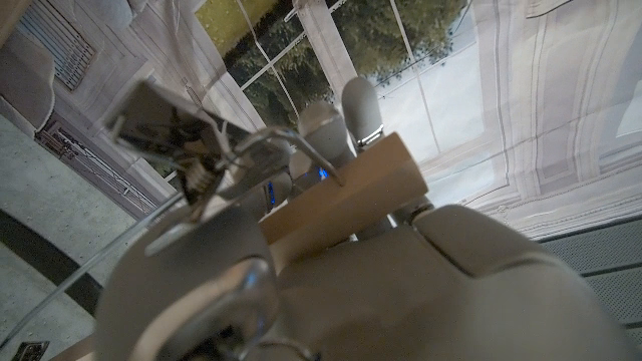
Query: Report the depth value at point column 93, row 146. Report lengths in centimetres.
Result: Somewhere near 55.8 centimetres.
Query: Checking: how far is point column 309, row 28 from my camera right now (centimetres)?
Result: It's about 32.4 centimetres away.
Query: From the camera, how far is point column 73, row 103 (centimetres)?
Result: The depth is 50.3 centimetres.
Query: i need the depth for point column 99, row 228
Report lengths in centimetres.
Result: I'd say 69.3 centimetres.
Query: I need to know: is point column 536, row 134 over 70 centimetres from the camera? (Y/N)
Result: N
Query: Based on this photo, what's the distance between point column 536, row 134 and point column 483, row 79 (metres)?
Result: roughly 0.162 metres
